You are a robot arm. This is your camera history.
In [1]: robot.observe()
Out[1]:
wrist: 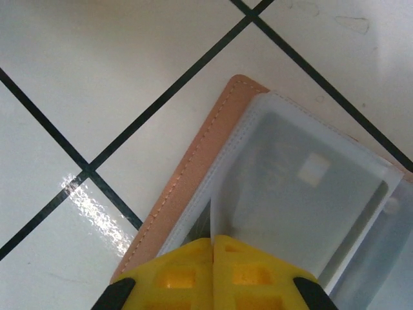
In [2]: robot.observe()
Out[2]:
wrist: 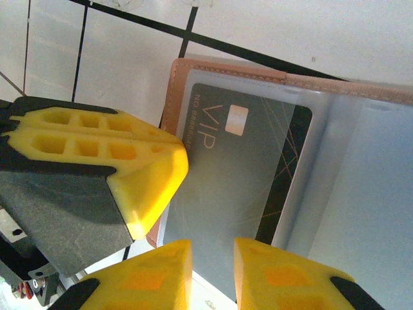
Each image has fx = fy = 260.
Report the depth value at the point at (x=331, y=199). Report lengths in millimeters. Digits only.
84
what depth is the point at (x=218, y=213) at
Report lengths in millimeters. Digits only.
116
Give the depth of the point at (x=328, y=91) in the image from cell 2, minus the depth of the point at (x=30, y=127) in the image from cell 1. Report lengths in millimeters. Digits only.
-25
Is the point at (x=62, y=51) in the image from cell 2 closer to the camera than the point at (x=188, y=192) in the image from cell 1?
Nope.
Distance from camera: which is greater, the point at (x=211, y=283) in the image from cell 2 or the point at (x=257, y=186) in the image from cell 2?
point at (x=211, y=283) in the image from cell 2
